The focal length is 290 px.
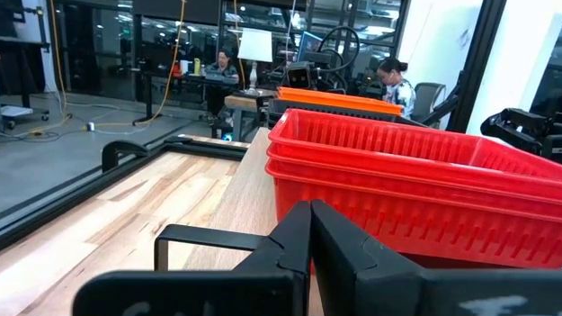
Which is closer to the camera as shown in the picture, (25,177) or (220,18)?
(25,177)

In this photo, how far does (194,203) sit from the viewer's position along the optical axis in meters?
0.518

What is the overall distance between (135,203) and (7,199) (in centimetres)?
222.3

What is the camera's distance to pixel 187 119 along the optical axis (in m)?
4.772

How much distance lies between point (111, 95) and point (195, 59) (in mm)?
1526

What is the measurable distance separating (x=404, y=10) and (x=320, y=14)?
4.438 feet

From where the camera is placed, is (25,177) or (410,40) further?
(410,40)

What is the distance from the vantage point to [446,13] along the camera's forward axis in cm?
422.3

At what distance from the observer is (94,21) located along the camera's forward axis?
427.5cm

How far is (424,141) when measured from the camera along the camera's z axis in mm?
223

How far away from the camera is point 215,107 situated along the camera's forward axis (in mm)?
4521

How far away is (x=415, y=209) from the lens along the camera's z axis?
0.460 feet

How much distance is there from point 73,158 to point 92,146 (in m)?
0.378

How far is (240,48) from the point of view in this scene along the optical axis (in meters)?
2.137

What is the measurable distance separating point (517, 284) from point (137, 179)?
0.627 metres

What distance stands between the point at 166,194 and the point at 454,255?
0.489m

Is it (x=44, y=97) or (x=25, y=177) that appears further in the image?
(x=44, y=97)

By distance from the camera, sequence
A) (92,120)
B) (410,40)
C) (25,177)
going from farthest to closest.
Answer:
(410,40)
(92,120)
(25,177)

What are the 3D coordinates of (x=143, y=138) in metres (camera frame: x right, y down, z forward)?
(-1.729, -0.247, 3.651)

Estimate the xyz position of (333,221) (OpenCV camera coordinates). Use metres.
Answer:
(0.015, 0.018, 0.085)

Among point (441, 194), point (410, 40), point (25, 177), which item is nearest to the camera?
point (441, 194)

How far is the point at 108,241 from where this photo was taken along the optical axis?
1.252 ft

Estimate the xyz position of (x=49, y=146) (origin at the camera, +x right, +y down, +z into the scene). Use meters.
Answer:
(-2.380, -0.120, 2.973)
